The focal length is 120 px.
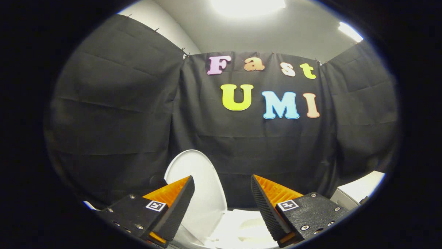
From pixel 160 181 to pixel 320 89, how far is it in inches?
80.74

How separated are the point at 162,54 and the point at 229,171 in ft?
5.062

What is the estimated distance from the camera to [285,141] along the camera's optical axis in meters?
0.990

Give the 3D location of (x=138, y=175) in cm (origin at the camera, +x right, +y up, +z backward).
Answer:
(-68.4, -47.3, -72.9)

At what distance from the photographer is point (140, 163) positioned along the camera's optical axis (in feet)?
2.567

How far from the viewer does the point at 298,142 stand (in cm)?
96.8

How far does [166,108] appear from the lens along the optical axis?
1099 mm

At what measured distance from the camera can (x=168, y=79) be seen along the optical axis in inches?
43.84

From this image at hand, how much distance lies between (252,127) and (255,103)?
0.265 meters

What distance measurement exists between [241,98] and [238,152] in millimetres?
580

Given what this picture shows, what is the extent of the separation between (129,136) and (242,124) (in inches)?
38.11

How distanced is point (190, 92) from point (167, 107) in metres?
0.292

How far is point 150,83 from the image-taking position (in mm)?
906

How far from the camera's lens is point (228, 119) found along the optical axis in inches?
43.22

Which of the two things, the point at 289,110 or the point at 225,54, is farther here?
the point at 225,54

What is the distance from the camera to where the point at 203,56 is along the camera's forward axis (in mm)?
1283

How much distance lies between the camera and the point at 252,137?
3.409ft

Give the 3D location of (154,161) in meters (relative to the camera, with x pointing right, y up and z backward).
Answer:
(-0.599, -0.374, -0.906)

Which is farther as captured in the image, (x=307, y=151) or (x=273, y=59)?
(x=273, y=59)

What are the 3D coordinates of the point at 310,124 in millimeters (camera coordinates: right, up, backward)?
(916, 6, -971)
